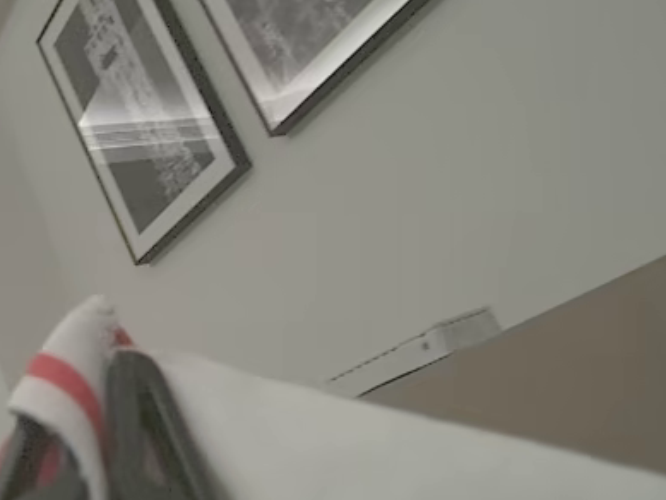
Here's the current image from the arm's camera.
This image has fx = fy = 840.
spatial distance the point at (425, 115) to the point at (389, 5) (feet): 0.6
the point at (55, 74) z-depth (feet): 6.9
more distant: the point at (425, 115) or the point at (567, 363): point at (425, 115)
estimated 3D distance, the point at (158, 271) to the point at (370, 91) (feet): 2.3
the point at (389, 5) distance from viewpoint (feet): 4.7
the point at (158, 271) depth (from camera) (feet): 6.4
